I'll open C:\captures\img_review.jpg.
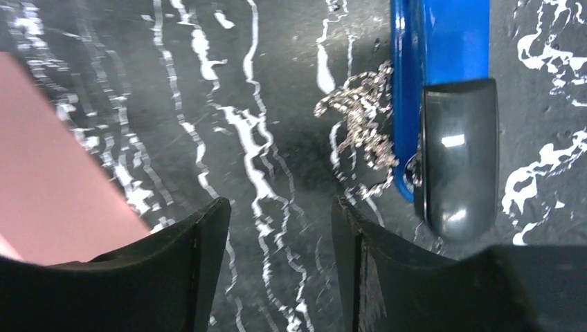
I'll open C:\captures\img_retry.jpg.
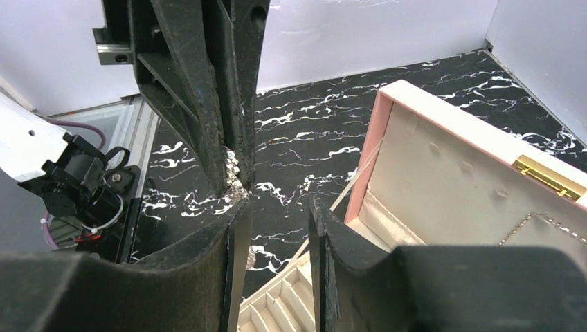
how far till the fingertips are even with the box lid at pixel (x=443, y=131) 0.067 m.
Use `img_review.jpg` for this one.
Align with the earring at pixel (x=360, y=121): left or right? Right.
